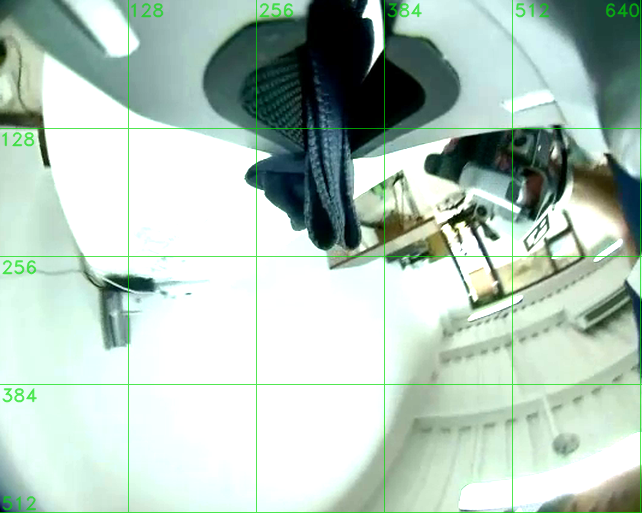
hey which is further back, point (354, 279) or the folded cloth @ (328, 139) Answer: point (354, 279)
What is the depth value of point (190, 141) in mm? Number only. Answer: 188
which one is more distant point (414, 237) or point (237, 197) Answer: point (414, 237)
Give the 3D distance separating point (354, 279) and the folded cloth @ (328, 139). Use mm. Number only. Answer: 1754
